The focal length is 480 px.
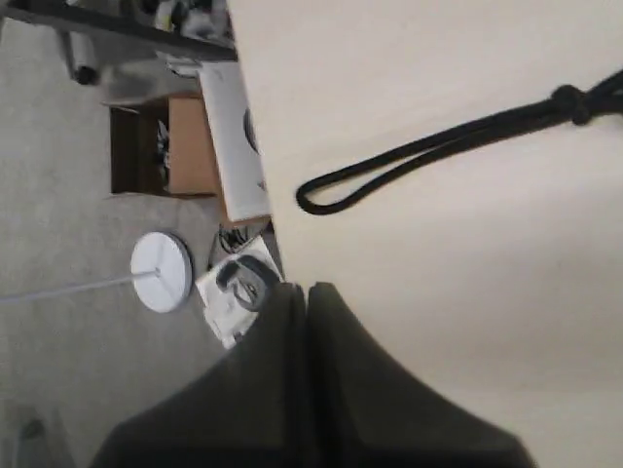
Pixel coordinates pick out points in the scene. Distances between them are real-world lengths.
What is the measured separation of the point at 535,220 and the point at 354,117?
12.8cm

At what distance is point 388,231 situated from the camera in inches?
11.96

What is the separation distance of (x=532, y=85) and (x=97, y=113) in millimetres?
1040

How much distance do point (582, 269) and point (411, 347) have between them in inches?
4.22

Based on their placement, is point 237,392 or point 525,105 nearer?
point 237,392

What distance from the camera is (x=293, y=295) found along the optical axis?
10.6cm

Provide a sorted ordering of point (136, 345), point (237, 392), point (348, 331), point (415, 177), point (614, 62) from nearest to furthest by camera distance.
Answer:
point (237, 392) → point (348, 331) → point (614, 62) → point (415, 177) → point (136, 345)

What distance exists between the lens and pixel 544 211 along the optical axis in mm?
254

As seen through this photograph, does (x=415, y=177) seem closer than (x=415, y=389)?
No

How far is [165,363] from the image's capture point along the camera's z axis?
95.2 cm

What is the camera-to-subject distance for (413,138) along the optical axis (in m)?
0.293

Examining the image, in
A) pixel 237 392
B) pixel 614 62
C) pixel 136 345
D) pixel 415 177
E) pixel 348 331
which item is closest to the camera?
pixel 237 392

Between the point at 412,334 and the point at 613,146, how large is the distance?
5.91 inches

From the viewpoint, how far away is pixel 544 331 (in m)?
0.256

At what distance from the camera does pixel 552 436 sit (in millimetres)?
256

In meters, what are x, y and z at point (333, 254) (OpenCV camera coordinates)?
(0.016, 0.029, 0.327)

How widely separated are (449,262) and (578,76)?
11.8cm

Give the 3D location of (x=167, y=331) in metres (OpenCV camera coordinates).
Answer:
(-0.279, 0.235, 0.946)

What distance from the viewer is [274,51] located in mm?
354

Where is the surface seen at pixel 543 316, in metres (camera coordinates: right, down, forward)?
(0.124, 0.055, 0.256)

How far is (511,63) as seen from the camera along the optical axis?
264mm

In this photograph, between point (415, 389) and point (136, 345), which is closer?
point (415, 389)

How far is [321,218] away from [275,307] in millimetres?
234
